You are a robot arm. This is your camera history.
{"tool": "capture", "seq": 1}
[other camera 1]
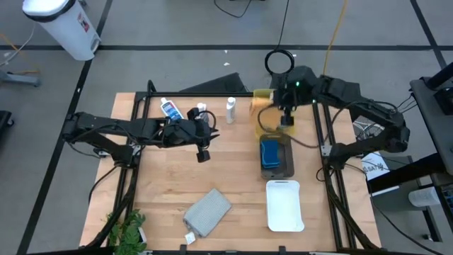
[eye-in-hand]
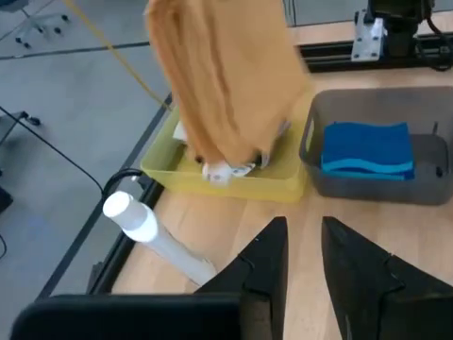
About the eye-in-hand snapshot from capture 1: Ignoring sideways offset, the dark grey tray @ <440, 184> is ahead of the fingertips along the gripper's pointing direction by 0.223 m.
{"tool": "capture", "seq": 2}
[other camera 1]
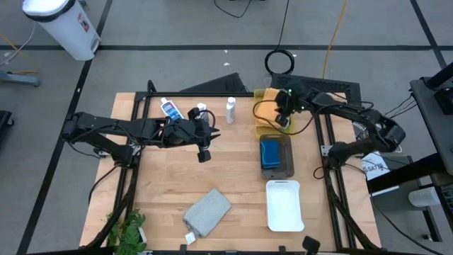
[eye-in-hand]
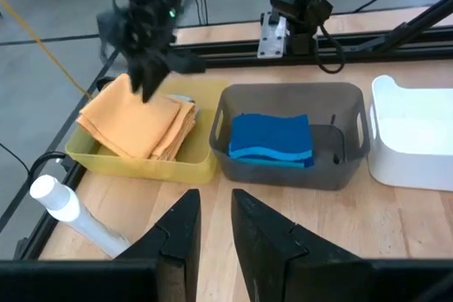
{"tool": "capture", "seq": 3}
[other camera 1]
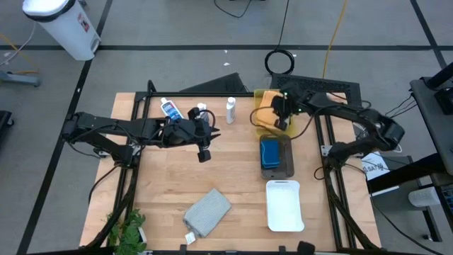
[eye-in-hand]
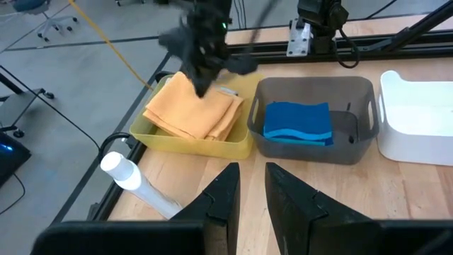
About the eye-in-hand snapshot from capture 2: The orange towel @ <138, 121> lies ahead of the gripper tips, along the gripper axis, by 0.365 m.
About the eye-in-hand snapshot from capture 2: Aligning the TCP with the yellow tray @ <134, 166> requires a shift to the left.
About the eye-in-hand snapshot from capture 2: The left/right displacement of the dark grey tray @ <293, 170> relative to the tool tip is 0.130 m to the right.
